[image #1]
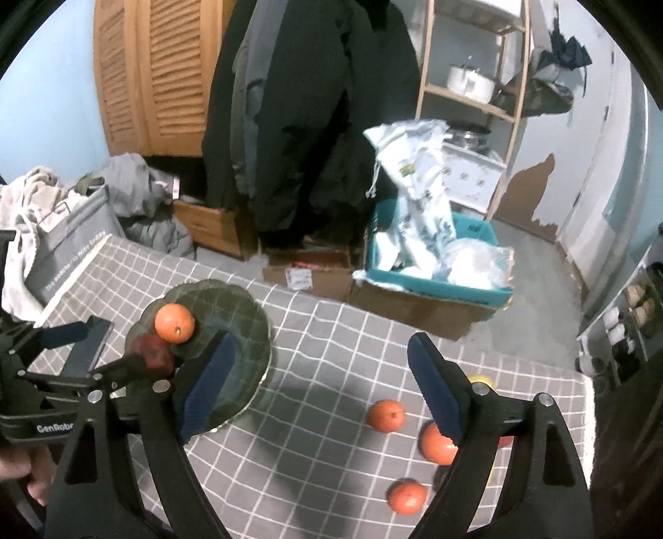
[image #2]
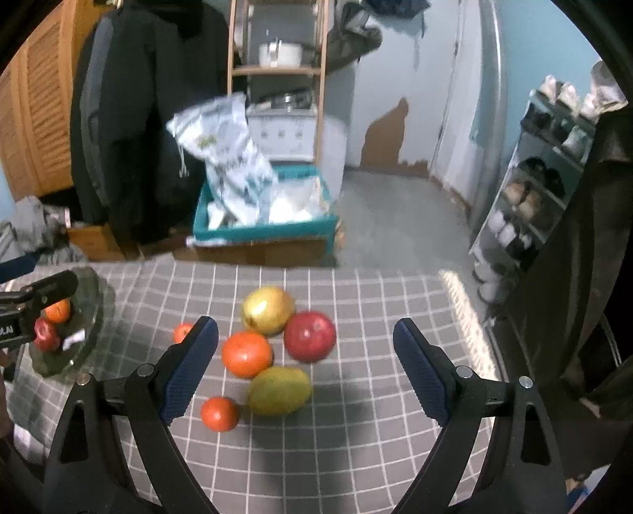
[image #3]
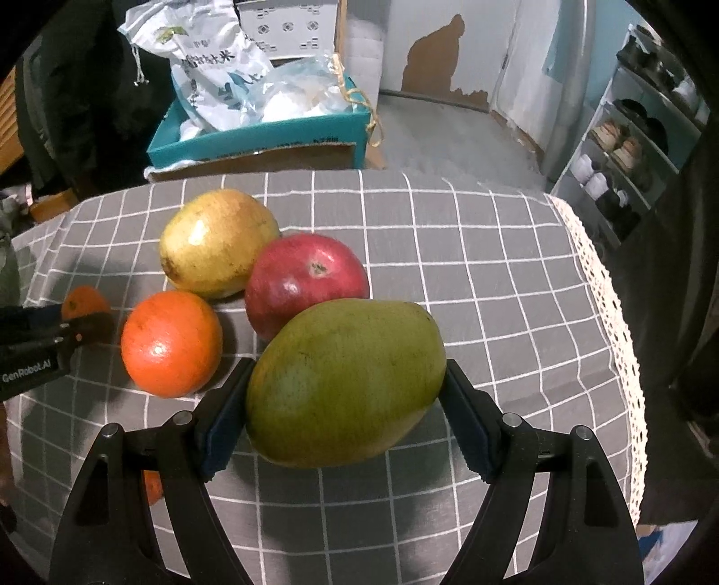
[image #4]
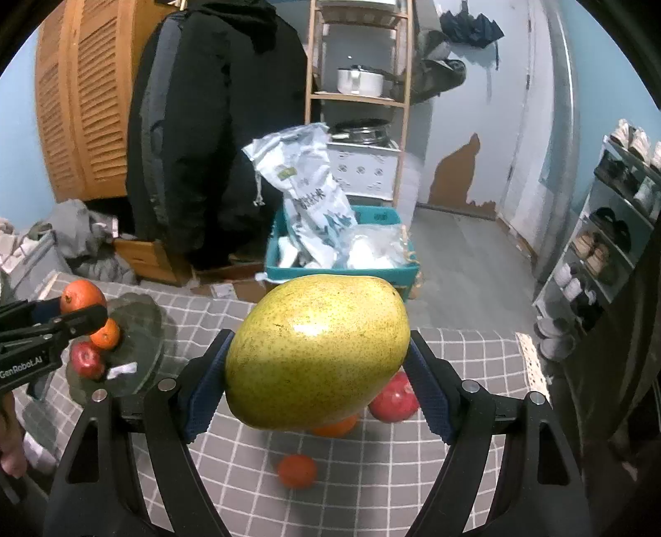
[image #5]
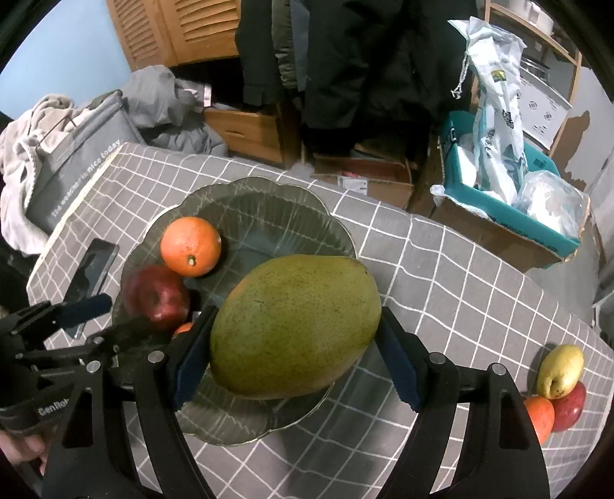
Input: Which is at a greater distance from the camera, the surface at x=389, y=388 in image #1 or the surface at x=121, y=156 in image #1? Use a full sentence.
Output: Of the surface at x=389, y=388 in image #1 and the surface at x=121, y=156 in image #1, the camera is farther from the surface at x=121, y=156 in image #1.
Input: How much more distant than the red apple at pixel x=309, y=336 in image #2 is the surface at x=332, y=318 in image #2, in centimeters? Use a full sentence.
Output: The range offset of the surface at x=332, y=318 in image #2 beyond the red apple at pixel x=309, y=336 in image #2 is 8.1 centimetres.
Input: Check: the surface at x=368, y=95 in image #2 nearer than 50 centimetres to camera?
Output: no
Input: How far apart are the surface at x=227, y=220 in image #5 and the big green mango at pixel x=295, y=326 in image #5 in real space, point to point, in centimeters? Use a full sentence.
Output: Measured in 3D, the distance from the surface at x=227, y=220 in image #5 to the big green mango at pixel x=295, y=326 in image #5 is 21.3 centimetres.
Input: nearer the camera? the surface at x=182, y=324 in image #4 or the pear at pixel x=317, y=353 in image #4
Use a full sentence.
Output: Measured from the camera, the closer of the surface at x=182, y=324 in image #4 and the pear at pixel x=317, y=353 in image #4 is the pear at pixel x=317, y=353 in image #4.
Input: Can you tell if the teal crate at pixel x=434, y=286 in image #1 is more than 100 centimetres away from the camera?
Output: no
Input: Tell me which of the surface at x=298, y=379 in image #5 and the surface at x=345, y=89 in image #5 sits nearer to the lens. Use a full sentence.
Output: Measured from the camera, the closer of the surface at x=298, y=379 in image #5 and the surface at x=345, y=89 in image #5 is the surface at x=298, y=379 in image #5.
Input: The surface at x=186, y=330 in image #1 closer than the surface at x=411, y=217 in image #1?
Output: yes
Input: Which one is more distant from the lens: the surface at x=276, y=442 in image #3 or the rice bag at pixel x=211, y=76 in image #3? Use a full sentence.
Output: Of the surface at x=276, y=442 in image #3 and the rice bag at pixel x=211, y=76 in image #3, the one sitting further away is the rice bag at pixel x=211, y=76 in image #3.
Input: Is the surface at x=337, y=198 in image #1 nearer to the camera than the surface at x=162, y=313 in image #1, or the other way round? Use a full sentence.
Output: Of the surface at x=162, y=313 in image #1 and the surface at x=337, y=198 in image #1, the one in front from the camera's view is the surface at x=162, y=313 in image #1.
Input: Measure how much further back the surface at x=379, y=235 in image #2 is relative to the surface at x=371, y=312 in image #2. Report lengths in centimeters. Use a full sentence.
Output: Relative to the surface at x=371, y=312 in image #2, the surface at x=379, y=235 in image #2 is further back by 74.7 centimetres.
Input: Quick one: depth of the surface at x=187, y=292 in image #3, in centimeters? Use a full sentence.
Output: By my estimate, the surface at x=187, y=292 in image #3 is 14.3 centimetres from the camera.
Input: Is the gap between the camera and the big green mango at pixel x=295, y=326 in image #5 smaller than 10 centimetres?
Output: yes
